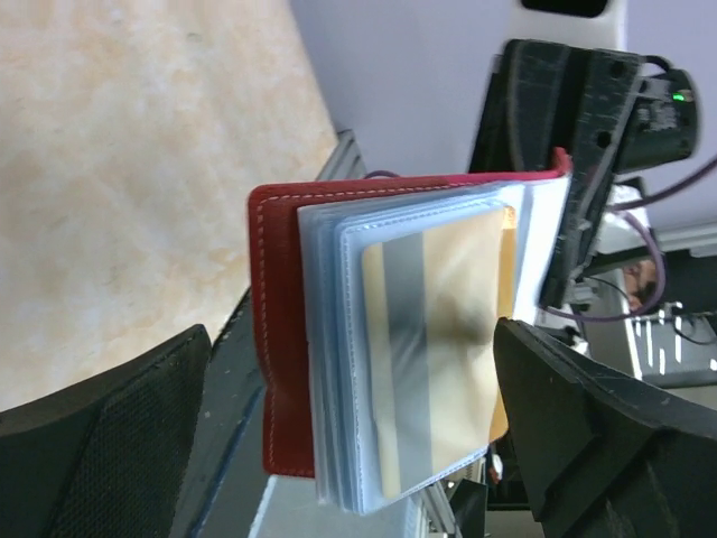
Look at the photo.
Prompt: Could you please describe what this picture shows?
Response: The picture shows a dark red card holder with clear plastic sleeves and a beige card with a grey stripe between two black gripper jaws, with a beige tabletop, dark mechanical equipment and cables in the background.

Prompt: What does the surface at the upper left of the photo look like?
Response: It is a flat, pale beige surface with a mottled, stone-like pattern.

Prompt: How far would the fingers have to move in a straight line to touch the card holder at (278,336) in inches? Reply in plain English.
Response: It measures 1.3 in.

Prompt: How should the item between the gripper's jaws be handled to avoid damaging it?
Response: It should be gripped gently by its stitched outer cover so that the clear plastic sleeves are not bent or torn.

